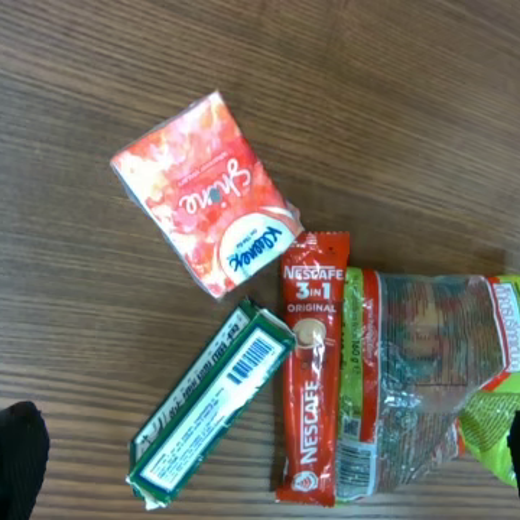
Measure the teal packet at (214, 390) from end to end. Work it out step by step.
Physical size ≈ 9.9 cm
Opposite edges: (135, 491), (273, 317)
Apparent size = √((273 - 135)² + (491 - 317)²) = 222 px
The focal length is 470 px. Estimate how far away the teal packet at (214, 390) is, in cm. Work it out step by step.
Distance = focal length × physical size / apparent size = 470 × 9.9 / 222 = 21.0 cm
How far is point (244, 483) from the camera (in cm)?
26.0
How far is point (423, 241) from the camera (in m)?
0.268
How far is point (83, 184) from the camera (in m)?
0.204
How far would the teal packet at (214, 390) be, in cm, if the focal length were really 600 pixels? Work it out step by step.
Distance = focal length × physical size / apparent size = 600 × 9.9 / 222 = 26.8 cm
